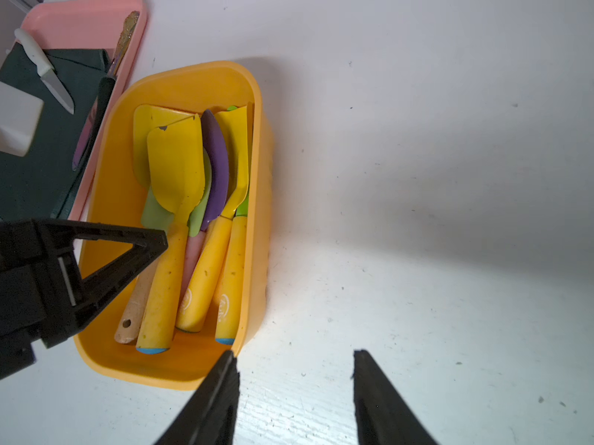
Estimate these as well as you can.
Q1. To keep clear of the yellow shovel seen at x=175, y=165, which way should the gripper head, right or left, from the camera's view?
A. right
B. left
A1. A

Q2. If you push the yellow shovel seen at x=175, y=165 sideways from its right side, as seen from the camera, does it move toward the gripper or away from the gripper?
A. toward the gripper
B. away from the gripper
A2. B

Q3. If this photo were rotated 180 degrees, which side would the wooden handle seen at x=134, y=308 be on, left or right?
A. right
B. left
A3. A

